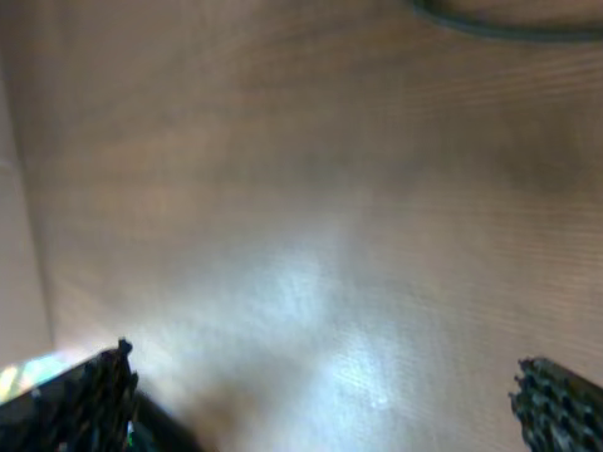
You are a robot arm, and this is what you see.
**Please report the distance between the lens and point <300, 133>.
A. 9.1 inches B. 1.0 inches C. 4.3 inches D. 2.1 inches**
A.

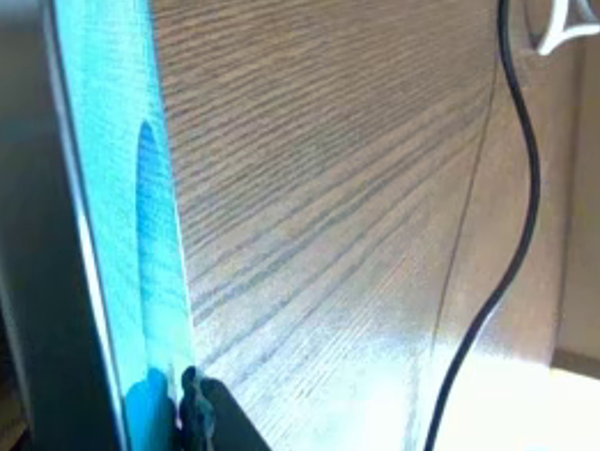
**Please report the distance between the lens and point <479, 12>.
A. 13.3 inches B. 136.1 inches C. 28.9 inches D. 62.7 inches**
A.

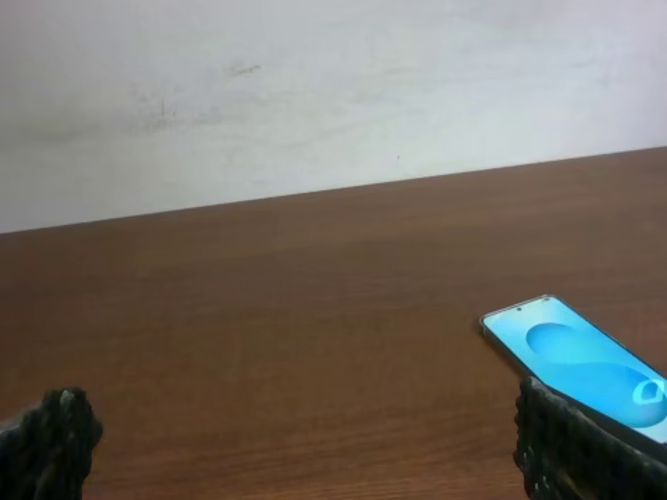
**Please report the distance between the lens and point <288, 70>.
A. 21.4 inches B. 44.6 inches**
A.

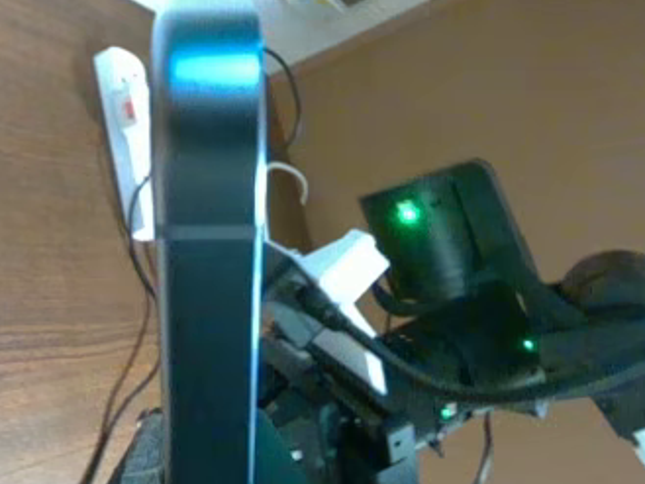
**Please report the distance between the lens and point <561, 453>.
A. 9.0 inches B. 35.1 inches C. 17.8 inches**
B.

